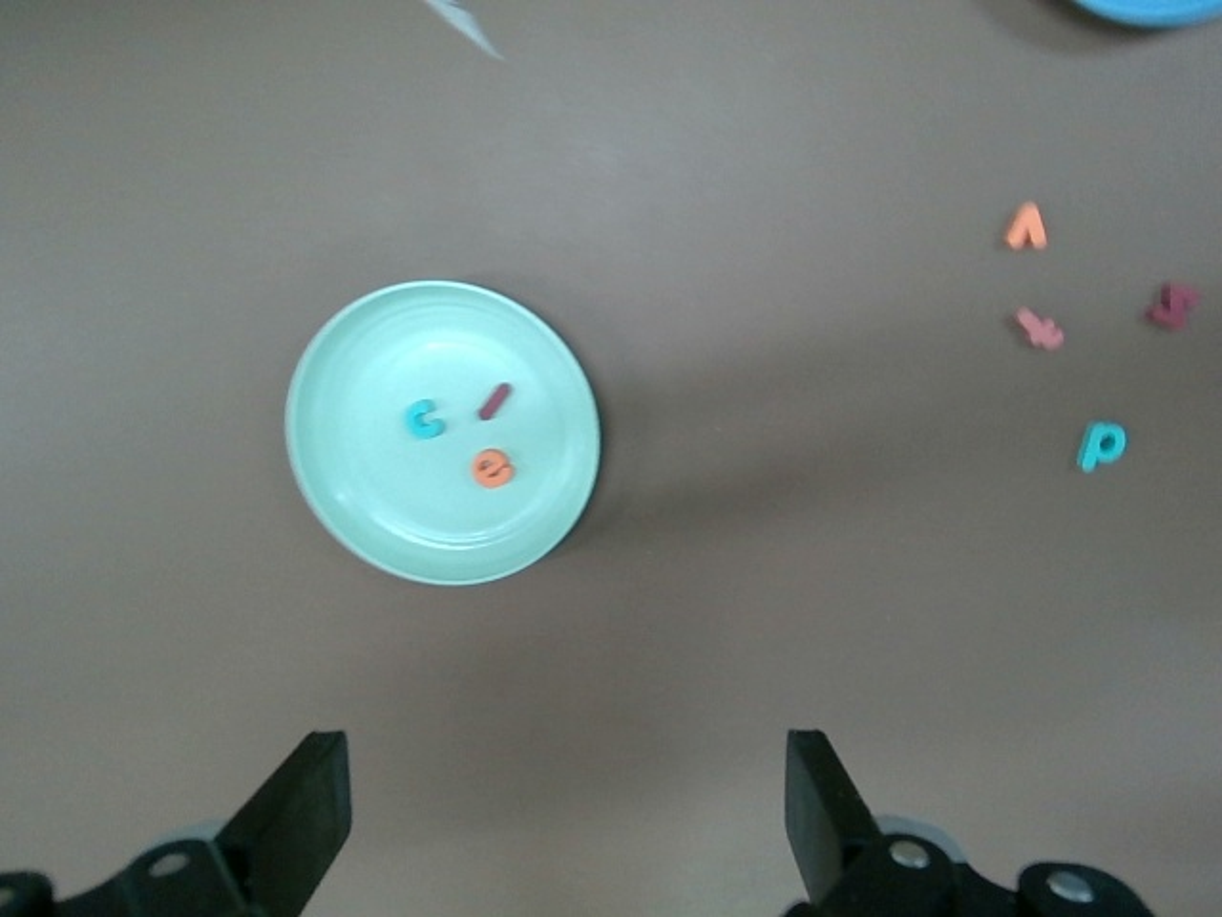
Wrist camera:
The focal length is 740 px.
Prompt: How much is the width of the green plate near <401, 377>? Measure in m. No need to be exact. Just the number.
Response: 0.20

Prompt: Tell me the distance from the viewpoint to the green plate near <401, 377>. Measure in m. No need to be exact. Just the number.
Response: 0.48

